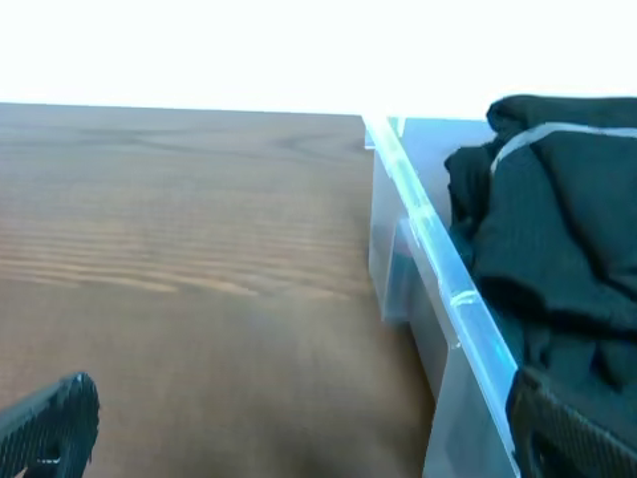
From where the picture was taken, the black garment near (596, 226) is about 142mm away.
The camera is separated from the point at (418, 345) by 279mm.
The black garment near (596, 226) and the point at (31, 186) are 475mm apart.
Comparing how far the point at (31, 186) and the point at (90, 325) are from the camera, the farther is the point at (31, 186).
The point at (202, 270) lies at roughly 341mm from the camera.
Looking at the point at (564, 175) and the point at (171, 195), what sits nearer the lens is the point at (564, 175).
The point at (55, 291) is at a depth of 312mm.
